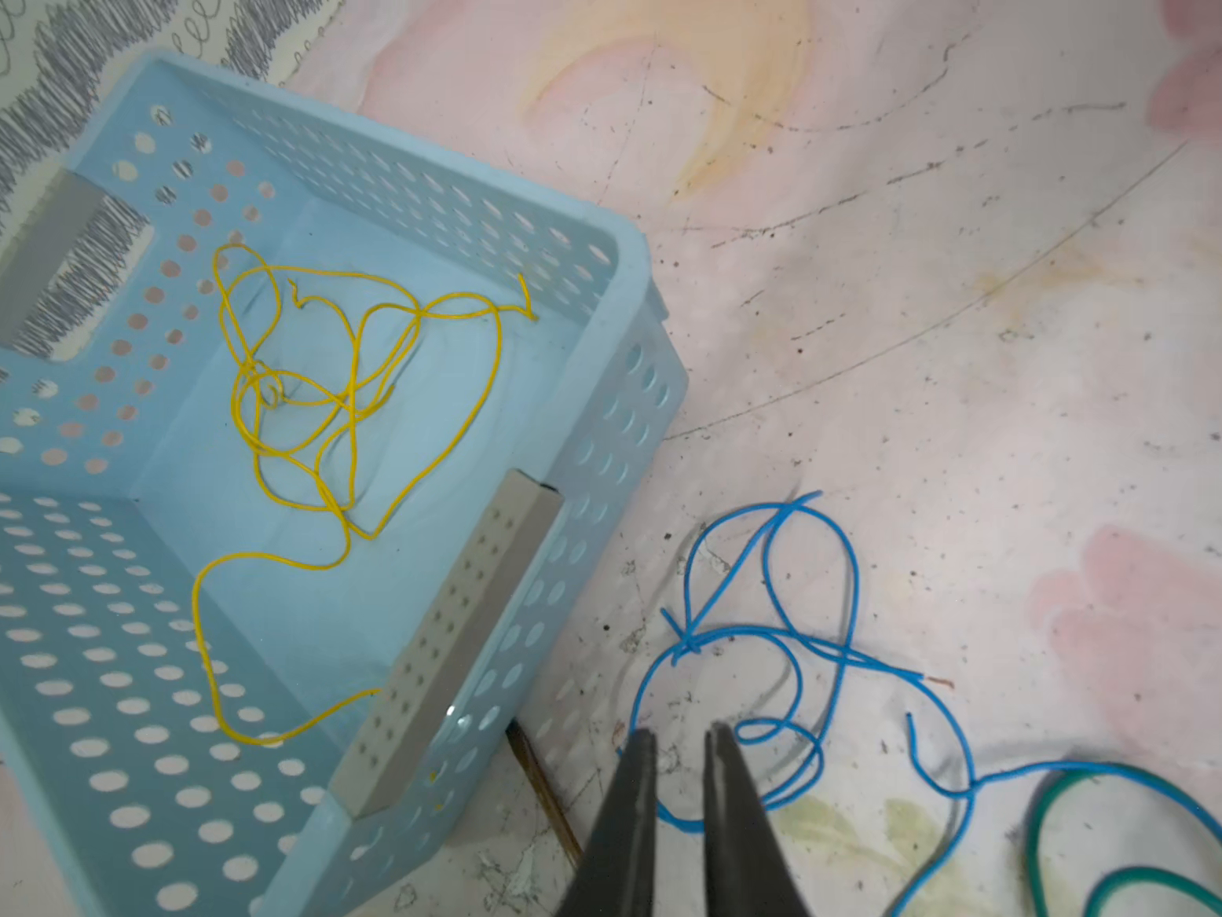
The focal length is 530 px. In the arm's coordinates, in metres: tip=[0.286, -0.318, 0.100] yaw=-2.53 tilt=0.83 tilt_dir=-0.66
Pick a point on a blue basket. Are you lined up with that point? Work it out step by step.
Blue basket: at (102, 493)
Spot straight below the gripper: (763, 706)
Error right in the image ~ -0.342 m
Error up in the image ~ 0.089 m
Image right, in the arm's axes = (cos(yaw), sin(yaw)) = (cos(-2.53), sin(-2.53)) = (-0.819, -0.574)
Image up, in the arm's axes = (-sin(yaw), cos(yaw)) = (0.574, -0.819)
Move = error right * image right + error up * image up = -0.342 * (-0.819, -0.574) + 0.089 * (0.574, -0.819) = (0.331, 0.123) m
New position = tip + move = (0.286, -0.318) + (0.331, 0.123) = (0.617, -0.195) m
Length of the move = sqrt(0.331**2 + 0.123**2) = 0.353 m
Lined up (within 0.02 m)? 0.353 >= 0.02, so no
